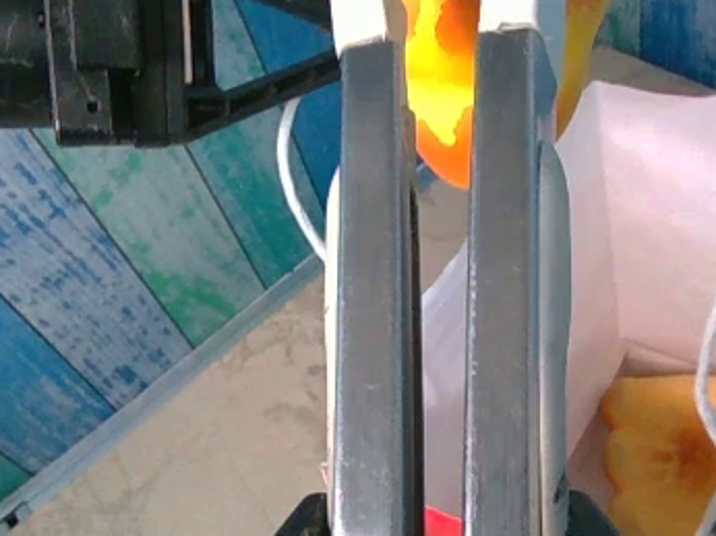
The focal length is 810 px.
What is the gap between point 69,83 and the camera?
0.206 m

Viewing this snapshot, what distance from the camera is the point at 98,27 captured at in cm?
20.6

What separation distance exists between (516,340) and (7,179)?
1.703 ft

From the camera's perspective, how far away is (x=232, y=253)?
695 millimetres

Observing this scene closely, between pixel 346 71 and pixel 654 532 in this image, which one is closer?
pixel 346 71

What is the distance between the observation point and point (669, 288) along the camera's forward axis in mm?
417

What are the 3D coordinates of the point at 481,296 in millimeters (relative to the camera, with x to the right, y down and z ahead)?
(13, 3, 85)

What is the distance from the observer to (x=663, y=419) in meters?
0.452

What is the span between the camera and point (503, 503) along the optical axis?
0.079 m

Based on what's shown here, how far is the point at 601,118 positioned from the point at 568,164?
0.090 feet

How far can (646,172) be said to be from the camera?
0.363 meters

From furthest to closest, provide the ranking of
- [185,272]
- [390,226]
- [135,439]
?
[185,272], [135,439], [390,226]

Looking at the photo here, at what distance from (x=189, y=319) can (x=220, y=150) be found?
0.515ft

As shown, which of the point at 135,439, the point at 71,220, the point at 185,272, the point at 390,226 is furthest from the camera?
the point at 185,272

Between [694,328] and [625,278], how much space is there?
4.9 centimetres

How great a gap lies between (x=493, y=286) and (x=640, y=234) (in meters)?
0.338

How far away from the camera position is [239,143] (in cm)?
63.9

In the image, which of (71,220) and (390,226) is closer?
(390,226)

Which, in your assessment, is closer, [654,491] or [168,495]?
[654,491]

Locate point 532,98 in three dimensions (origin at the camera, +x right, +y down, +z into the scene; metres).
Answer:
(0.020, -0.019, 0.090)

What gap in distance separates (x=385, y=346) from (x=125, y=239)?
562 mm

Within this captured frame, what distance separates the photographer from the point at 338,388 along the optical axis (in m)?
0.087

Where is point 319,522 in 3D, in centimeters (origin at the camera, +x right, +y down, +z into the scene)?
(-0.4, 2.6, 8.4)
